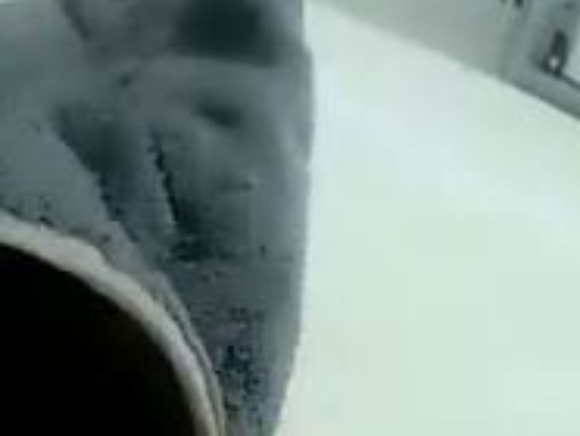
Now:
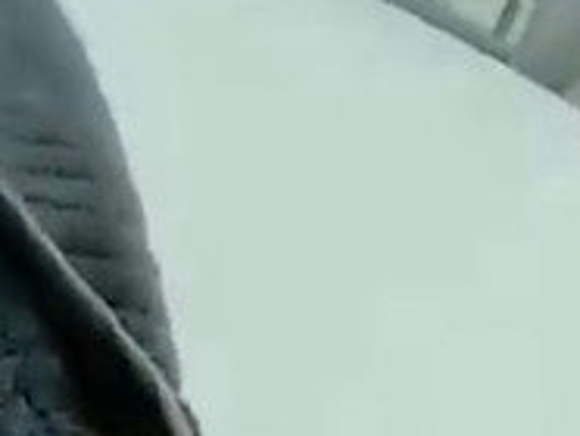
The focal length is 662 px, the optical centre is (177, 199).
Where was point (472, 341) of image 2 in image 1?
out of view
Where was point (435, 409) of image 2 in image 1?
out of view
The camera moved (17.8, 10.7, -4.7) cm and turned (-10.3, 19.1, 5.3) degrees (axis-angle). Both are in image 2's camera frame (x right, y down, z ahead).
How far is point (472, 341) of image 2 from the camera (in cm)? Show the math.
In image 1: out of view, so can't triangulate
Depth ≈ 22.4 cm
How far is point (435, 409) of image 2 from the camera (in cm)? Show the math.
In image 1: out of view, so can't triangulate
Depth ≈ 18.3 cm
